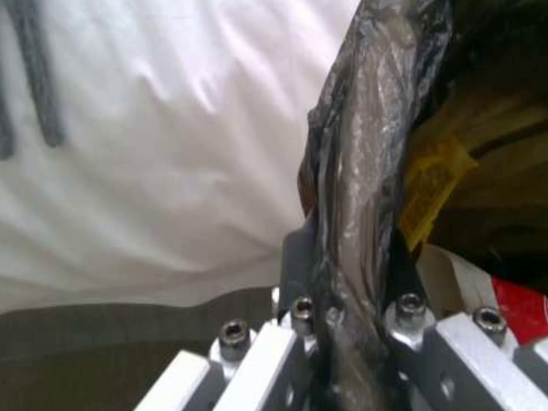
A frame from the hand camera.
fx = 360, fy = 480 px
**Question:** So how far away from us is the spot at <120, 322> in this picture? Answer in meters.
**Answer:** It's about 0.597 m away.

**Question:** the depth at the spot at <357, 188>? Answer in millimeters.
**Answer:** Its depth is about 102 mm.

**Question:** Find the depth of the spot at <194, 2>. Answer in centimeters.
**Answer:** About 27.4 cm.

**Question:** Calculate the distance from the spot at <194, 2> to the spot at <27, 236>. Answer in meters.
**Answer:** About 0.222 m.

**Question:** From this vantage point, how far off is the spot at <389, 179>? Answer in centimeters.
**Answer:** The depth is 10.1 cm.

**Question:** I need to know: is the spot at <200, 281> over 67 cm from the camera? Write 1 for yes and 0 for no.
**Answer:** 0

